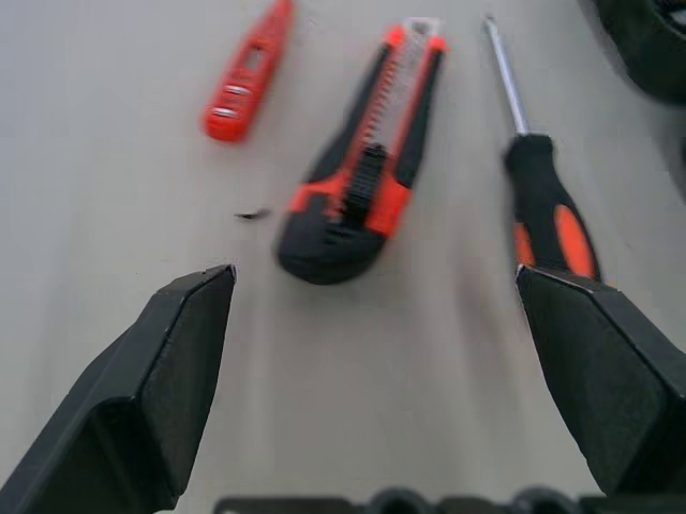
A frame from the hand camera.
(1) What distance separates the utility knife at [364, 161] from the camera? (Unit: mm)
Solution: Looks like 155 mm.
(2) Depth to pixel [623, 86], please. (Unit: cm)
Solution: It's about 20 cm away.
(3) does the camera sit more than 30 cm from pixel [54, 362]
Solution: no
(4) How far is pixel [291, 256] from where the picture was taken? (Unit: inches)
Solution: Roughly 6 in.
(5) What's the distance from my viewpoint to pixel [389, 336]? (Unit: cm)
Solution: Roughly 14 cm from the viewpoint.
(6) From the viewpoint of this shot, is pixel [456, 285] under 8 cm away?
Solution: no
